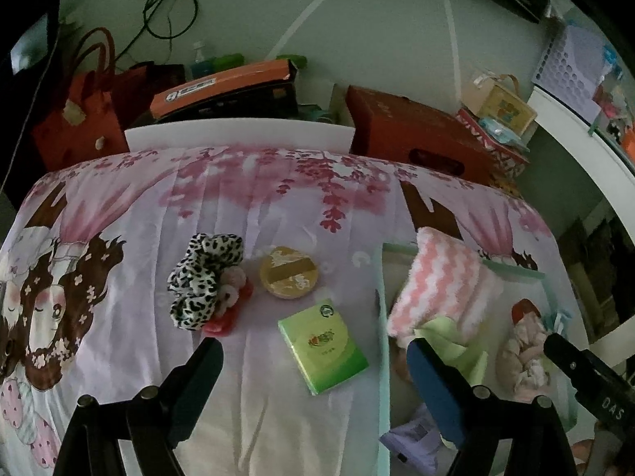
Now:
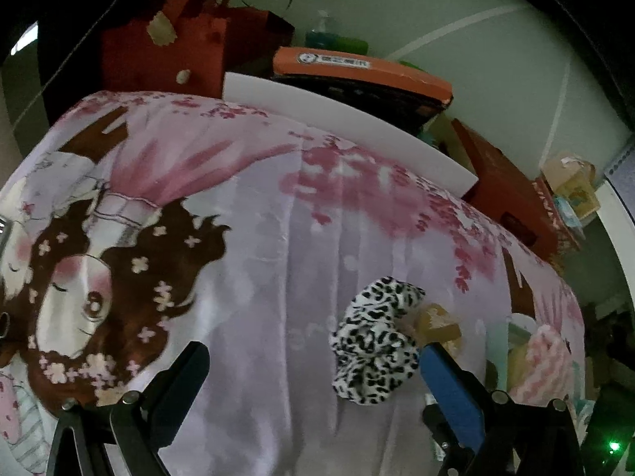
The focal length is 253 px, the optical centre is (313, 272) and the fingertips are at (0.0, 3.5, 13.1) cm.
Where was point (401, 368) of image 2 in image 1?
[199, 292]
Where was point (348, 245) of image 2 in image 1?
[205, 226]
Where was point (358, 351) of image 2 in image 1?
[174, 288]
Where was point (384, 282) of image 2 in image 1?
[194, 238]
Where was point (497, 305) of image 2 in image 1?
[386, 234]
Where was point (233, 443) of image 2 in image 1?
[126, 377]
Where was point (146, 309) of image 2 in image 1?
[82, 304]
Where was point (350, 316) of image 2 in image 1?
[174, 268]
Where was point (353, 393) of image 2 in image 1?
[172, 318]
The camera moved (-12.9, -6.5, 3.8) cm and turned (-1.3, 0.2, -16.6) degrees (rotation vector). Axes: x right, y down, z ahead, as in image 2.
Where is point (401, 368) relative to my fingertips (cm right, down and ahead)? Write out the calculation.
Same point in image 1: (199, 292)
Lens distortion: too large to triangulate
Depth by eye ≈ 12.6 cm
Right of the camera ≈ 4.9 cm
Down from the camera ≈ 5.3 cm
From the fingertips = (right, down, depth) − fingertips = (4.9, 5.3, 12.6) − (0.0, 3.5, 13.1) = (4.9, 1.8, -0.5) cm
Would closing now pinch that exact spot? maybe
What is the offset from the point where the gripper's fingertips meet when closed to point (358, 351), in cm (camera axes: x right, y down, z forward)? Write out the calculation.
Same point in image 1: (174, 288)
Lens distortion: too large to triangulate
Depth by eye ≈ 12.9 cm
Right of the camera ≈ 2.4 cm
Down from the camera ≈ 4.2 cm
From the fingertips = (right, down, depth) − fingertips = (2.4, 4.2, 12.9) − (0.0, 3.5, 13.1) = (2.4, 0.7, -0.2) cm
Would closing now pinch that exact spot? maybe
